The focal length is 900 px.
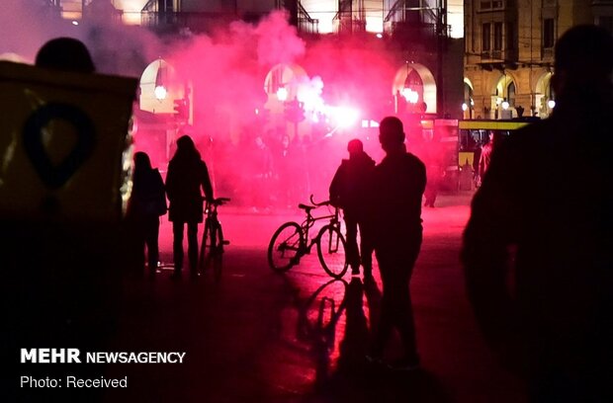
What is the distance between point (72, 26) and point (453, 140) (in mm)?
14468

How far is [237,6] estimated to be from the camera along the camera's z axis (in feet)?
136

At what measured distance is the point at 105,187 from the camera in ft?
10.5

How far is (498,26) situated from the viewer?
65688 mm

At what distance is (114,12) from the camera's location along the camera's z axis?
124ft

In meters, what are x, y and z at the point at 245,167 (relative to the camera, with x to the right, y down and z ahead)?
(-1.75, -0.98, 25.98)

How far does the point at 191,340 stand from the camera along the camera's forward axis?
8336 millimetres

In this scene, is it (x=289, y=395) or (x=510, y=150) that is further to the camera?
(x=289, y=395)

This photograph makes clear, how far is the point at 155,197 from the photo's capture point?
472 inches

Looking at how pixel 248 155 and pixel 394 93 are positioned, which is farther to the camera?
pixel 394 93

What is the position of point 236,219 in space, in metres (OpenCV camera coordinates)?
(-1.72, 0.45, 22.25)

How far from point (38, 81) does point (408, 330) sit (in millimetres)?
4748

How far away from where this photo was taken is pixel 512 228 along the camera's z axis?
2855mm

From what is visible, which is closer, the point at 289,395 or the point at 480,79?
the point at 289,395

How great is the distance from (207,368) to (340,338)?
71.3 inches

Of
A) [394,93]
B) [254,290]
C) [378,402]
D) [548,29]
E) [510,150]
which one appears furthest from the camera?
[548,29]

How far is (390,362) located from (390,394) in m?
0.90

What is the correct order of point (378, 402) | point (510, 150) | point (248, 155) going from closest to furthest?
point (510, 150)
point (378, 402)
point (248, 155)

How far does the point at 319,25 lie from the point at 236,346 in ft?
117

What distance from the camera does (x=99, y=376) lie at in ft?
11.1

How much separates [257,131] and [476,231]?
27571 mm

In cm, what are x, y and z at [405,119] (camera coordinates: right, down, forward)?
(382, -318, 3469)

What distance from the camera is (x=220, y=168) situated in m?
27.1
